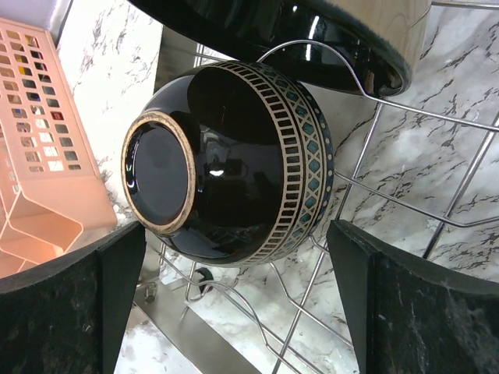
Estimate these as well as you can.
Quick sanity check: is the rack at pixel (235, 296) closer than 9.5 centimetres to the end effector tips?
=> no
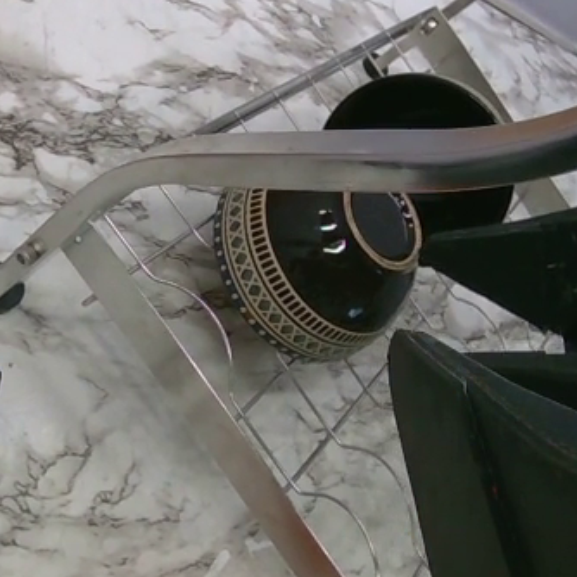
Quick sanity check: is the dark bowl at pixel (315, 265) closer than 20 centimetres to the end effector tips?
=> yes
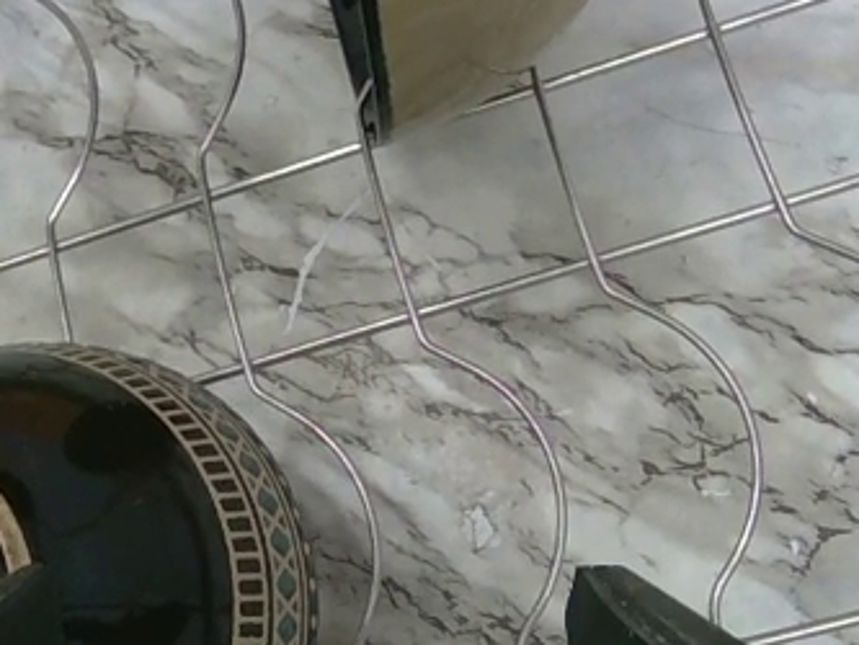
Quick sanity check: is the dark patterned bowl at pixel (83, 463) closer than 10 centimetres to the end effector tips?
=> yes
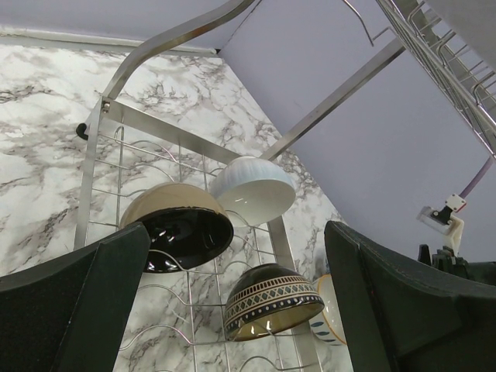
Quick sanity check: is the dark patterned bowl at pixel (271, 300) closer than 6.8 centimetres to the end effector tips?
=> no
